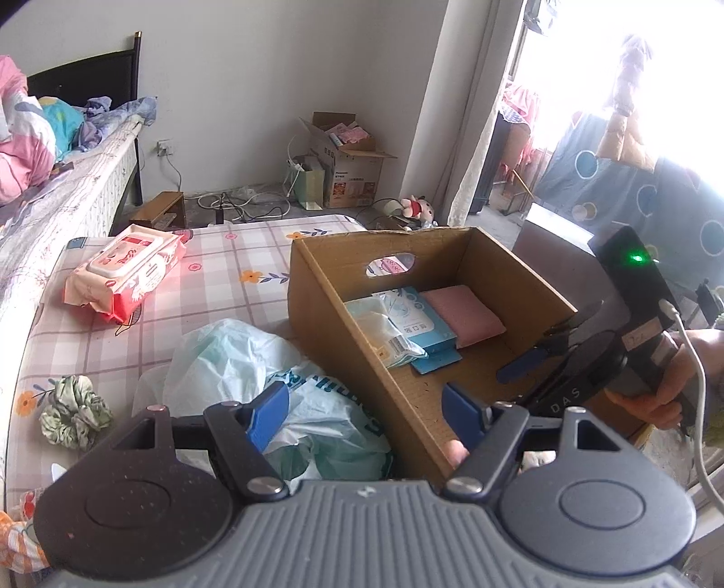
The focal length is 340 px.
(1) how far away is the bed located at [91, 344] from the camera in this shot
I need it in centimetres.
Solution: around 32.1 centimetres
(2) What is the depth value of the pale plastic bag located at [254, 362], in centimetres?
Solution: around 23.3 centimetres
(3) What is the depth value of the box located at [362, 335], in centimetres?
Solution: around 26.3 centimetres
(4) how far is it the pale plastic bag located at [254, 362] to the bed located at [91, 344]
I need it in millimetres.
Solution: around 281 millimetres
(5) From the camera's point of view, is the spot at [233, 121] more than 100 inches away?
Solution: no
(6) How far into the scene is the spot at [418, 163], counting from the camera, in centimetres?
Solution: around 161.3 centimetres
